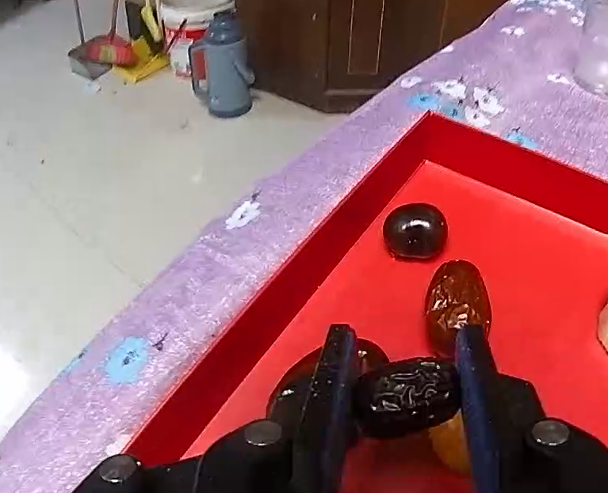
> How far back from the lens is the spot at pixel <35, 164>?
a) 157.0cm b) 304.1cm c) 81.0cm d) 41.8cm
a
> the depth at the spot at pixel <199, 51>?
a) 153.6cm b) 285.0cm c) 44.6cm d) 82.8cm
a
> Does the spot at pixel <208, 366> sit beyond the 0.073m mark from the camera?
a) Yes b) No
a
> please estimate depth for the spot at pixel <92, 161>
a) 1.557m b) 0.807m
a
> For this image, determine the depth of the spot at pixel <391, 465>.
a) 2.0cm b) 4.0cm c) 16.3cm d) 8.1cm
c
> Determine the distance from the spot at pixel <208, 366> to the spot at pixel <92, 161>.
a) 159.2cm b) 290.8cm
a
